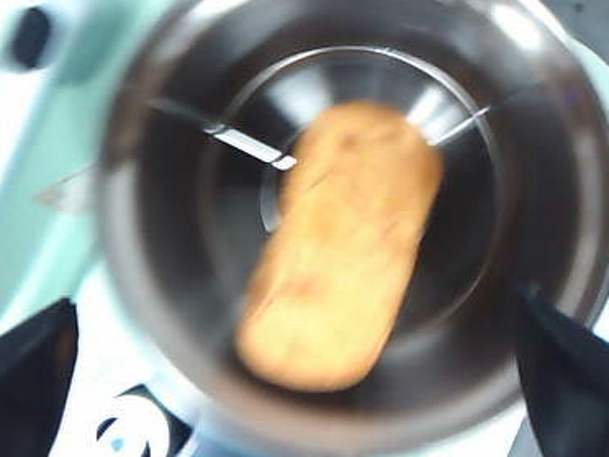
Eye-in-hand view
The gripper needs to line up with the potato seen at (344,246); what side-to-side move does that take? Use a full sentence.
To line the gripper up with the potato seen at (344,246), it needs to move 1.3 cm right.
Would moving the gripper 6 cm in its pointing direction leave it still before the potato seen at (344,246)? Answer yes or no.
yes
